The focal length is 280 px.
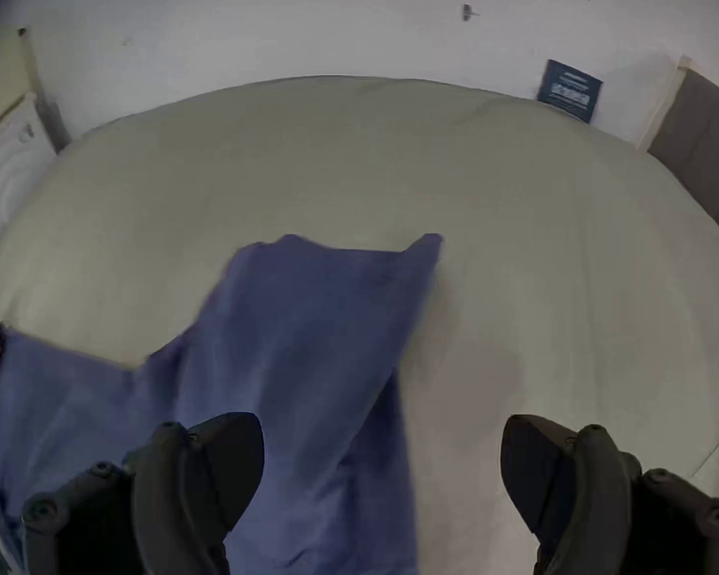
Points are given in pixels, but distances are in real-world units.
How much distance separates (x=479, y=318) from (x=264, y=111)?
41.8 centimetres

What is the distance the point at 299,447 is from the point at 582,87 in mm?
852

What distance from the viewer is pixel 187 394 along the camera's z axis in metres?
0.141

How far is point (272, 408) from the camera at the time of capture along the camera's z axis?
0.133 metres

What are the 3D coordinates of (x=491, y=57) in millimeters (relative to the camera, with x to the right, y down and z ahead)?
(281, -523, 430)

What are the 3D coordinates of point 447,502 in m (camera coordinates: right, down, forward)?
(0.042, 0.111, 0.109)

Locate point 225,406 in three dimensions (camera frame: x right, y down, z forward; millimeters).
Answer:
(-77, 66, 135)

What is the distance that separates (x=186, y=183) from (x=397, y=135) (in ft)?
0.814

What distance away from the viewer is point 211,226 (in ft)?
0.711

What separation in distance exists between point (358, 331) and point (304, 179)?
16.5 cm

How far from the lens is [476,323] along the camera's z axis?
16.3 cm

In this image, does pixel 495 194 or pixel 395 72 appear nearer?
pixel 495 194

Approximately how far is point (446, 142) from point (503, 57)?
434 millimetres

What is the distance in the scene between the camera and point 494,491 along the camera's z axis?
108 mm

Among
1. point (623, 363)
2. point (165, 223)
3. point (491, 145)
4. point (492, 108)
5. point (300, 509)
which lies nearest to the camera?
point (300, 509)

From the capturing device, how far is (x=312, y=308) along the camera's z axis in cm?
16.2

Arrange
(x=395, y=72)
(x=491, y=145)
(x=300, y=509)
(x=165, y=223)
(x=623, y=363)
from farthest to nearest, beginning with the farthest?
(x=395, y=72) > (x=491, y=145) > (x=165, y=223) > (x=623, y=363) > (x=300, y=509)

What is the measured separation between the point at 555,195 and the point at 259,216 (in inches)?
11.66

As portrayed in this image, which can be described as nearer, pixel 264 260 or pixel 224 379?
pixel 224 379

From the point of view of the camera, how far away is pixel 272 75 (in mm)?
531

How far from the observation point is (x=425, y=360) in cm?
15.2

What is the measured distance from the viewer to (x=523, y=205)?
0.735 ft

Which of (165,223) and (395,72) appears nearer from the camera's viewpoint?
(165,223)
